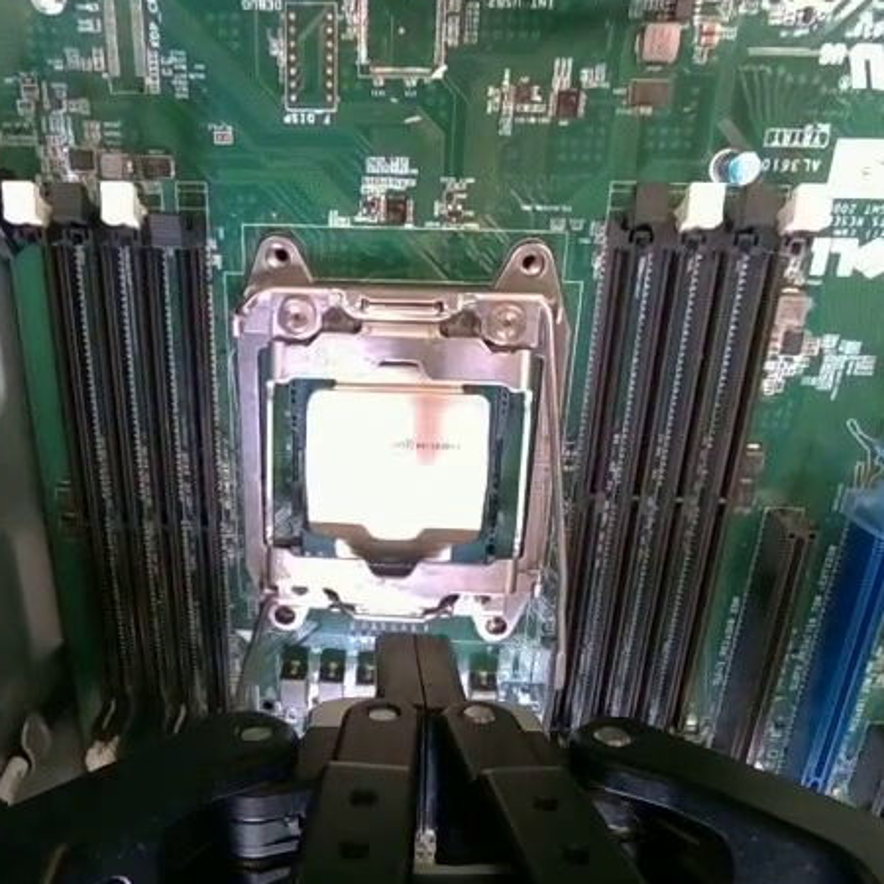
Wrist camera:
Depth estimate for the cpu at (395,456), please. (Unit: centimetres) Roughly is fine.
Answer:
~18 cm.
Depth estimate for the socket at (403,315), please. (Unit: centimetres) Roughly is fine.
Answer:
~17 cm.
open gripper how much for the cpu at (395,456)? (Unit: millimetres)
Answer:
~43 mm.
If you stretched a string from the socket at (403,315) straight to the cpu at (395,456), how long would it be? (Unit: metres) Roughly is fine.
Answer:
~0.03 m.
